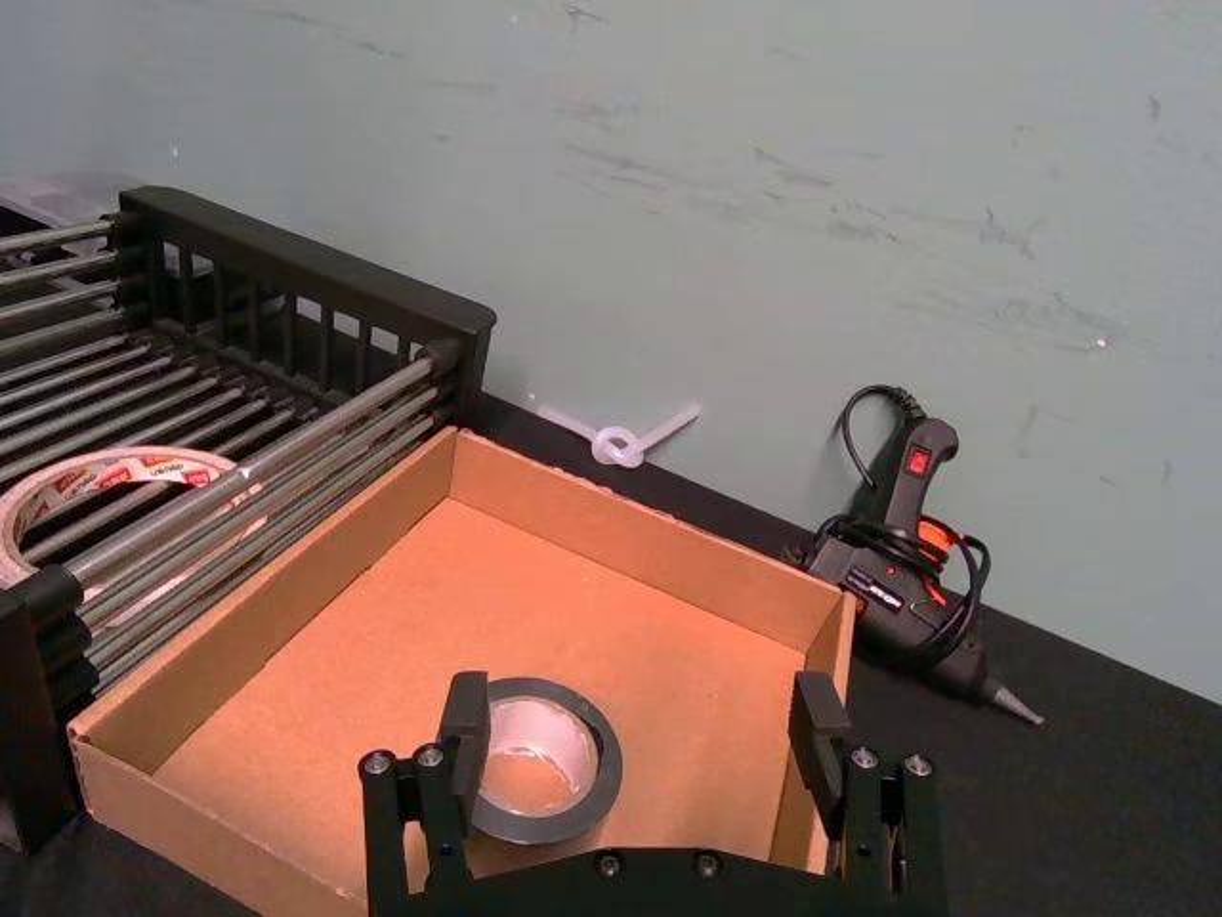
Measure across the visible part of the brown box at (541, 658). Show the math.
Physical span ~ 25.3 cm
Edge pixels: (96, 703), (850, 628)
Span in the image = sqrt((850 - 96)**2 + (703 - 628)**2) = 758 px
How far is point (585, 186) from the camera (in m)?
0.39
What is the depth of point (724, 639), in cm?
33.4
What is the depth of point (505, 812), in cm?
21.5
